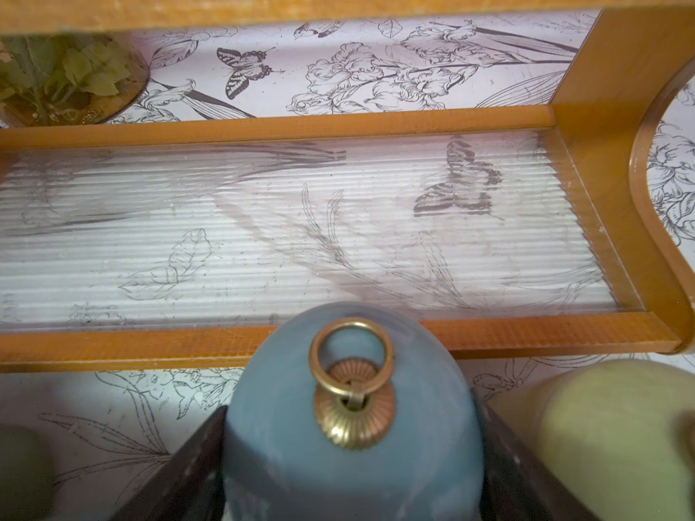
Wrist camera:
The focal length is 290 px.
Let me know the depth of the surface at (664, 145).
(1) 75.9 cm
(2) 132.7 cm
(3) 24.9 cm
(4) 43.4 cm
3
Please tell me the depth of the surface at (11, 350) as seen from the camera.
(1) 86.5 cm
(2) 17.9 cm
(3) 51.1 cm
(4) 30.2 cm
2
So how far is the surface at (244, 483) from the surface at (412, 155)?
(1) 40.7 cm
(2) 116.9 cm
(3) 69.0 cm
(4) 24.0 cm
4
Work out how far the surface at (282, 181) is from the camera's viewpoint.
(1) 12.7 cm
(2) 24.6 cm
2
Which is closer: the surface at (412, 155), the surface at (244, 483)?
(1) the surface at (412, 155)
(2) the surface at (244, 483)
2
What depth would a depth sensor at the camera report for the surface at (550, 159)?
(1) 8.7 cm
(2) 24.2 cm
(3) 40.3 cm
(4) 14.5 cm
2
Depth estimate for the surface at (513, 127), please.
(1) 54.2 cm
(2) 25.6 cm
2
